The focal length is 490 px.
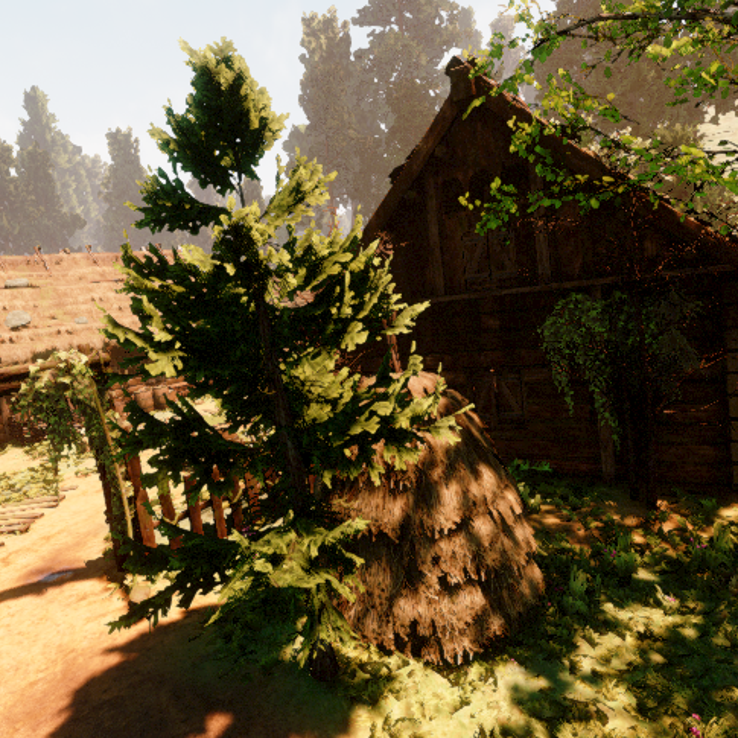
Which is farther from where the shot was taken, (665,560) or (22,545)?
(22,545)

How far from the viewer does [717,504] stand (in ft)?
27.5

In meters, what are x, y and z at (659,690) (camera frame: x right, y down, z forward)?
(2.93, 3.23, 5.28)

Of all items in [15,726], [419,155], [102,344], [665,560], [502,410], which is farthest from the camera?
[102,344]

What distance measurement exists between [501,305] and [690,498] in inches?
177

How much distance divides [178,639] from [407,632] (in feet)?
9.60

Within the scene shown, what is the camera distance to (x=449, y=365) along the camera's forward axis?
406 inches

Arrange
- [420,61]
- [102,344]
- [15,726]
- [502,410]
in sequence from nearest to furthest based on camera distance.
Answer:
1. [15,726]
2. [502,410]
3. [102,344]
4. [420,61]

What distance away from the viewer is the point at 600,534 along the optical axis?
7683 millimetres

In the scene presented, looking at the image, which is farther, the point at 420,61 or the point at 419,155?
the point at 420,61

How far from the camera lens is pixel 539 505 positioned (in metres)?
8.59

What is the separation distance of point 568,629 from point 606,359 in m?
4.72

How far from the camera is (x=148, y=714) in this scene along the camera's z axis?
204 inches

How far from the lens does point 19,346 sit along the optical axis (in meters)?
18.9

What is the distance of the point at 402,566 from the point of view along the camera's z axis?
583cm

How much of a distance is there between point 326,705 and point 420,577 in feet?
5.31

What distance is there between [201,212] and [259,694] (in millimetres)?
5033

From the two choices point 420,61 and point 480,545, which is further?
point 420,61

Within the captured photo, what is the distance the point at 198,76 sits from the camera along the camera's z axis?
3.80m

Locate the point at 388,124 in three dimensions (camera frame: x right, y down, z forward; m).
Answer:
(3.07, -39.56, 76.40)

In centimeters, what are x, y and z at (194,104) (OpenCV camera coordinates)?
(-144, -218, 381)

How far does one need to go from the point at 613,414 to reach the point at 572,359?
3.91 ft

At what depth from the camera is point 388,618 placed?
19.1 ft
